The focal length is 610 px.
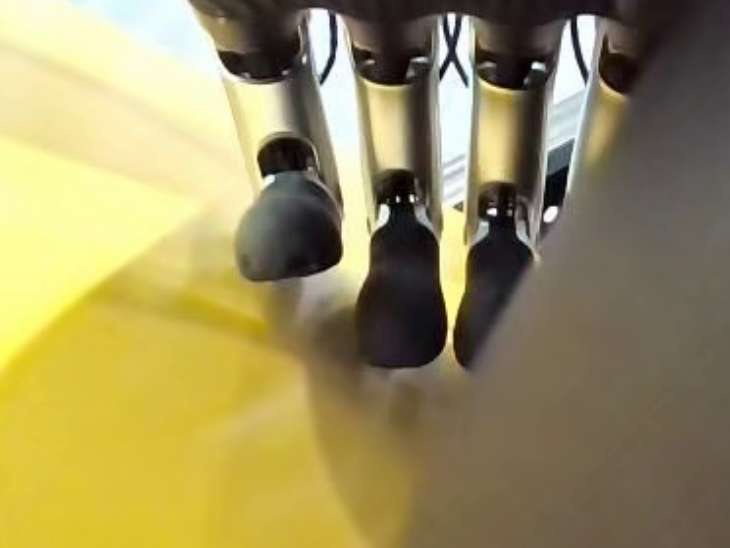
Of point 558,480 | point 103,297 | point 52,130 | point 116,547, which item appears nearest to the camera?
point 558,480

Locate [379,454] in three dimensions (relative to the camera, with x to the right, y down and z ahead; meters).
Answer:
(0.003, 0.033, 0.111)

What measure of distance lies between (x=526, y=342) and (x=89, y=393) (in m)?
0.07

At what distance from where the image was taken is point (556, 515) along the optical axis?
6.4 cm

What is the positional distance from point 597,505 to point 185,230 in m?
0.11

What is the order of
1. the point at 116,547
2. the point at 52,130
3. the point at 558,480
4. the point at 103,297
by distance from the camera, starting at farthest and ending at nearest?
1. the point at 52,130
2. the point at 103,297
3. the point at 116,547
4. the point at 558,480

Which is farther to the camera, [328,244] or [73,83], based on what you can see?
[73,83]

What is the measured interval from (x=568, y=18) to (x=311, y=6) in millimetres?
31

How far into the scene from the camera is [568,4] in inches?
2.66

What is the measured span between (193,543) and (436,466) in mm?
40

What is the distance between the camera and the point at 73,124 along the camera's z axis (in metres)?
0.15

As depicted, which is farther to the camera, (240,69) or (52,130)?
(52,130)

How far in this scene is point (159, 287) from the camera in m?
0.12

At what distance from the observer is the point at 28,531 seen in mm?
85

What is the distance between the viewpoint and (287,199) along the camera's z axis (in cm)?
10.8

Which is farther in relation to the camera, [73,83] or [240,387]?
[73,83]

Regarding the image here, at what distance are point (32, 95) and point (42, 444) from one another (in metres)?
0.10

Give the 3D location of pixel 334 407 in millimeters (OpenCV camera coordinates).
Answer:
(-6, 26, 116)

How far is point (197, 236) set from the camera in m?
0.14

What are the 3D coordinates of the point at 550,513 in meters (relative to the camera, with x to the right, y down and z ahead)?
(0.021, 0.027, 0.066)

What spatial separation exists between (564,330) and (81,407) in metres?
0.08

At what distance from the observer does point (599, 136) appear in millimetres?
82

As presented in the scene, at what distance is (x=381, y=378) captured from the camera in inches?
5.02
